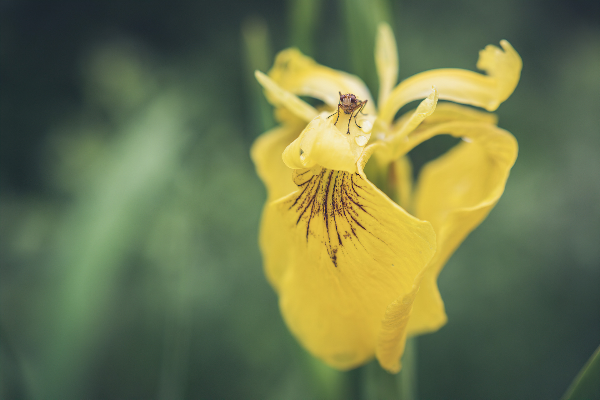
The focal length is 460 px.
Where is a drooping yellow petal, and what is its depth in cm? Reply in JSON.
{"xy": [347, 262], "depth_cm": 9.0}
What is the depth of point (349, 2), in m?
0.115
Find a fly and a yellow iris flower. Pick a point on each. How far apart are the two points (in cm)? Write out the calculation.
Fly: pixel (349, 108), depth ~ 9.1 cm
Yellow iris flower: pixel (357, 223), depth ~ 8.9 cm
Offset across the image ~ 2.3 cm
Depth offset = 9.1 - 8.9 = 0.2 cm
Total distance = sqrt(offset across the image**2 + depth offset**2) = sqrt(2.3**2 + 0.2**2) = 2.3 cm
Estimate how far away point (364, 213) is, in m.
0.089
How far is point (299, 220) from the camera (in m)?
0.093
